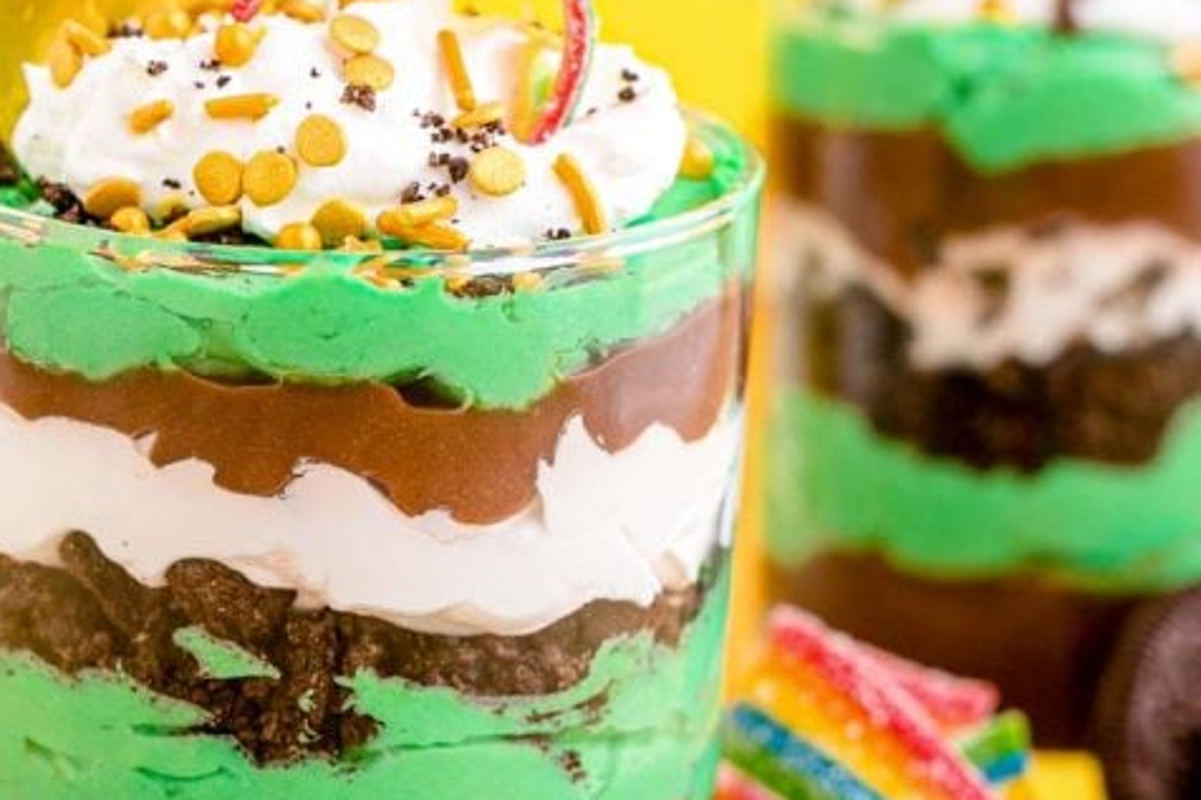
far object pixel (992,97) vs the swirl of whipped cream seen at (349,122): pixel (992,97)
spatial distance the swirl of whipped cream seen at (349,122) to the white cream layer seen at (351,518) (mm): 38
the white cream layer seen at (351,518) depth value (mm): 499
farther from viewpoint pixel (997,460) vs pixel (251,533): pixel (997,460)
